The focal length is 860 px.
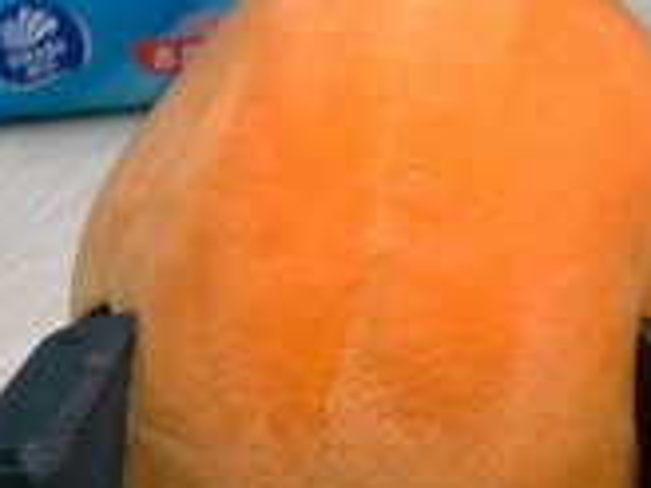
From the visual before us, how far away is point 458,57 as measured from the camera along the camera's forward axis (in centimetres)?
9.2

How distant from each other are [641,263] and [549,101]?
20 millimetres

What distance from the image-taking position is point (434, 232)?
0.273 feet

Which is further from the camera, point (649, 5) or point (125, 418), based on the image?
point (649, 5)

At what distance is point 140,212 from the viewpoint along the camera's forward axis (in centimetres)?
9.9

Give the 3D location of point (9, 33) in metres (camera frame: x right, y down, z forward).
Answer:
(-0.102, -0.068, 0.282)

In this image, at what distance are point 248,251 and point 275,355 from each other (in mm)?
11

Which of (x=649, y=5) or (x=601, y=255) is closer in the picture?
(x=601, y=255)

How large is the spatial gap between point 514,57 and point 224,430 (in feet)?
0.162

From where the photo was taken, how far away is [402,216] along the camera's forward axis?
0.273 ft

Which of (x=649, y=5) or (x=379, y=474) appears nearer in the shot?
(x=379, y=474)

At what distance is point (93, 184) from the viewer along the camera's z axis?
281 mm

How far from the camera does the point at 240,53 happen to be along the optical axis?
0.098 metres

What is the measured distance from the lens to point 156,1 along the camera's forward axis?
0.281 meters

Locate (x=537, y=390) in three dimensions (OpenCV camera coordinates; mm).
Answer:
(20, 14, 81)

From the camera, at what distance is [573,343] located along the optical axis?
8.4cm
